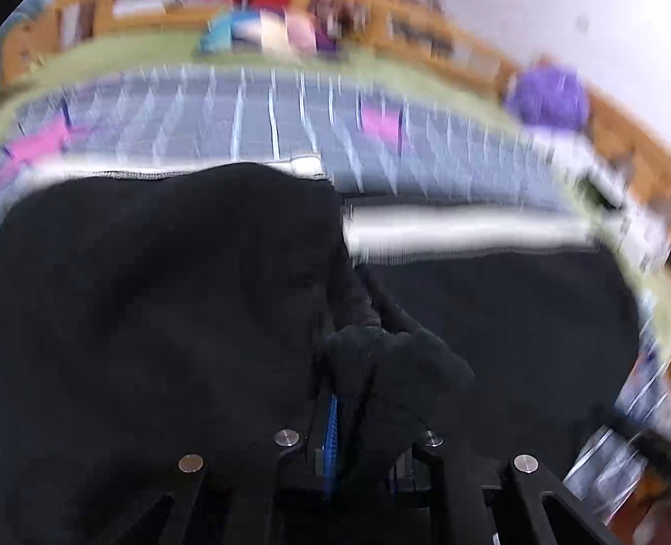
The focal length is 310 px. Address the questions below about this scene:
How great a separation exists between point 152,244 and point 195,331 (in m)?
0.050

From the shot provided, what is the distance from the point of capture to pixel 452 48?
169.3cm

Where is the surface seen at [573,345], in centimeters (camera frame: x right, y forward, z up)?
(22.0, 22.3, -6.3)

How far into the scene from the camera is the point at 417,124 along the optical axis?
46.4 centimetres

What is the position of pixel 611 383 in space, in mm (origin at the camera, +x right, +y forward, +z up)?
(268, 201, -102)

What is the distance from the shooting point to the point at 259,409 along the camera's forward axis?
0.123 m

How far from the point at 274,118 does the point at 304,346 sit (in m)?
0.317

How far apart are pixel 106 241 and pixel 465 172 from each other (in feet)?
1.502

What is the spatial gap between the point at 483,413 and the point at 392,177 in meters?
0.265

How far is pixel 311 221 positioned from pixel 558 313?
0.813ft

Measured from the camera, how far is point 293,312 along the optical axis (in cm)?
15.8

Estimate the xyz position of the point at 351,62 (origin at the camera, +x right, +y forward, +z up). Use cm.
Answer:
(3.5, 74.1, 59.8)

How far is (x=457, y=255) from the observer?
0.849 ft

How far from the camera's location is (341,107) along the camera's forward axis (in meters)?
0.418

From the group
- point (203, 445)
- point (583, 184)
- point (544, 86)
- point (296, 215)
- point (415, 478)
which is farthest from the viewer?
point (544, 86)

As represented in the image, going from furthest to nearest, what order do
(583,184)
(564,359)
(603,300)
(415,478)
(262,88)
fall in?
(583,184) → (262,88) → (603,300) → (564,359) → (415,478)

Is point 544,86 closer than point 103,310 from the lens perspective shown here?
No

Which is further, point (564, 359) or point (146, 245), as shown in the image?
point (564, 359)

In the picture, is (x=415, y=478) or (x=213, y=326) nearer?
(x=415, y=478)

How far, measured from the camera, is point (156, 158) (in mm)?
254

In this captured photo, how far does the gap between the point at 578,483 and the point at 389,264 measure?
0.811ft

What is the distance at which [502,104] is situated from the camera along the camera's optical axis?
1162 millimetres

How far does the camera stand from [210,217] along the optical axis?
0.154 meters
